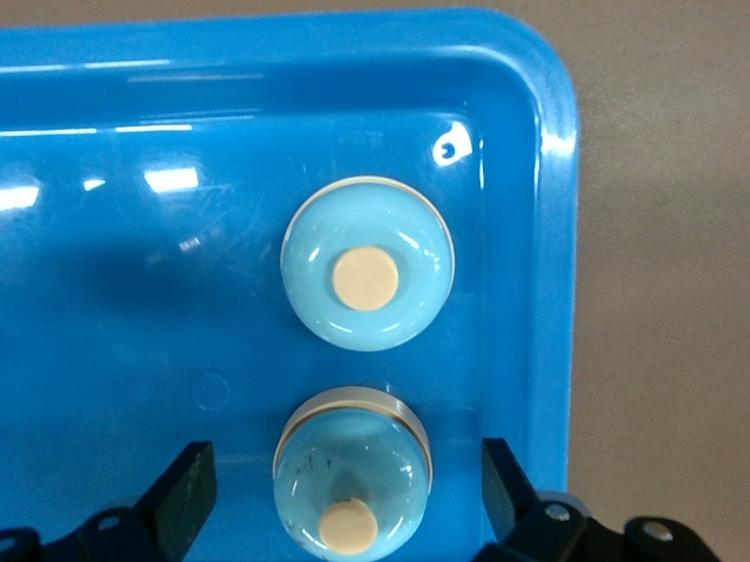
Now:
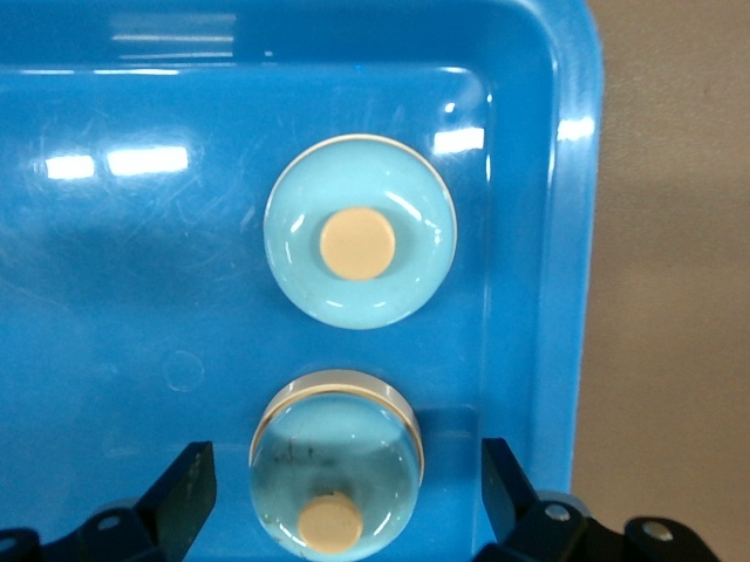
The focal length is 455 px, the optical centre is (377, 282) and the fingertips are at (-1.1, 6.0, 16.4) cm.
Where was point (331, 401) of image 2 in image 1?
[345, 415]
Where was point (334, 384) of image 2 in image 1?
[348, 400]
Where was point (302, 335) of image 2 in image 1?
[319, 356]
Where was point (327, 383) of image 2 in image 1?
[342, 399]
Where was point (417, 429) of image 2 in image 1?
[425, 438]
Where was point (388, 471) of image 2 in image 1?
[399, 478]
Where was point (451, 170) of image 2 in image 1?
[446, 197]
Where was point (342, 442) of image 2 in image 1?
[356, 453]
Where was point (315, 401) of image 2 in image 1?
[332, 416]
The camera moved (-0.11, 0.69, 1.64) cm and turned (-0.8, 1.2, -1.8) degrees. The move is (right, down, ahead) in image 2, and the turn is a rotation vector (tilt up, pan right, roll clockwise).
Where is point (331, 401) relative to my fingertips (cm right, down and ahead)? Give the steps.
Same point in image 1: (345, 415)
Lens distortion: small
With the camera's turn undone = (345, 415) rotated by (0.8, -1.2, 1.8) degrees = (331, 407)
Parallax in y = 407 − 401 = 6 px, too small to triangulate
Depth ≈ 15.2 cm
Right of the camera = (x − centre x) × depth ÷ focal length = (331 − 377) × 15.2 ÷ 455 = -1.5 cm
Down from the camera = (y − centre y) × depth ÷ focal length = (401 − 282) × 15.2 ÷ 455 = 4.0 cm
Offset = (right, down, depth) − fingertips = (-1.5, 4.0, 15.2) − (-1.1, 6.0, 16.4) = (-0.4, -2.0, -1.2) cm
Is that point where the fingertips would close? no
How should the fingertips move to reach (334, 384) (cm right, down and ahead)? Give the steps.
Same point in image 1: (348, 400)
Lens distortion: small
With the camera's turn undone = (348, 400) rotated by (0.8, -1.2, 1.8) degrees = (335, 392)
Parallax in y = 392 − 384 = 8 px, too small to triangulate
Depth ≈ 16.2 cm
Right of the camera = (x − centre x) × depth ÷ focal length = (334 − 377) × 16.2 ÷ 455 = -1.5 cm
Down from the camera = (y − centre y) × depth ÷ focal length = (384 − 282) × 16.2 ÷ 455 = 3.6 cm
Offset = (right, down, depth) − fingertips = (-1.5, 3.6, 16.2) − (-1.1, 6.0, 16.4) = (-0.4, -2.4, -0.2) cm
Is that point where the fingertips would close? no
